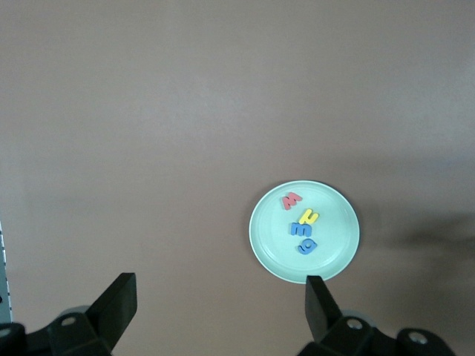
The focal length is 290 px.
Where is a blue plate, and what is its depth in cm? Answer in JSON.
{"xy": [297, 248], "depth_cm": 55.4}
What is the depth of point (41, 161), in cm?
62.8
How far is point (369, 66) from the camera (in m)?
0.489
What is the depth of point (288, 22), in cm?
50.0
